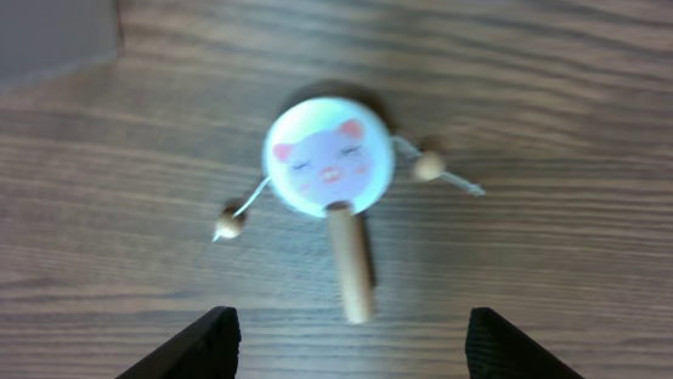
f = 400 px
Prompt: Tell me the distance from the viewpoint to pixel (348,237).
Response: Around 16.6 centimetres.

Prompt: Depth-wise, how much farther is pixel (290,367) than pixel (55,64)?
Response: Around 10.4 centimetres.

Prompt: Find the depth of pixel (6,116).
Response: Around 17.0 centimetres.

